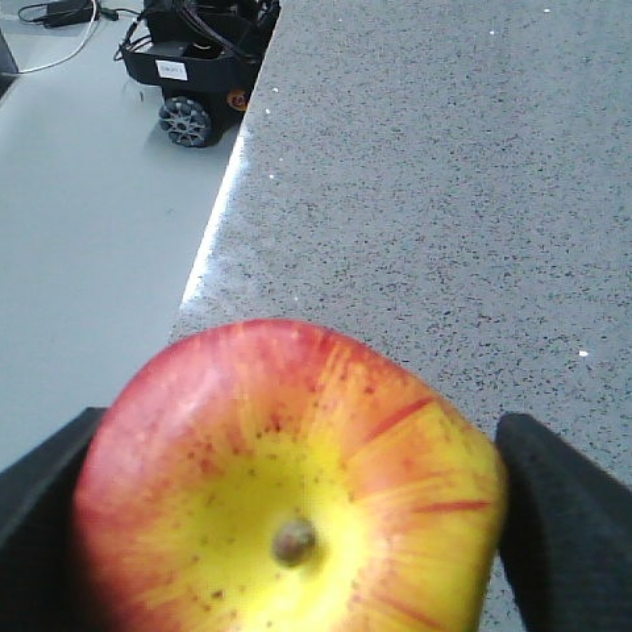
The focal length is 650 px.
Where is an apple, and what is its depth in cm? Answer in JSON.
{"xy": [278, 481], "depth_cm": 9.3}
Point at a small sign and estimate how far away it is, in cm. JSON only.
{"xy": [167, 69], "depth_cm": 178.6}
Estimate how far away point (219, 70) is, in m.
1.789
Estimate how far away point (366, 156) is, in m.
0.537
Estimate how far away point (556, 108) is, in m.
0.561
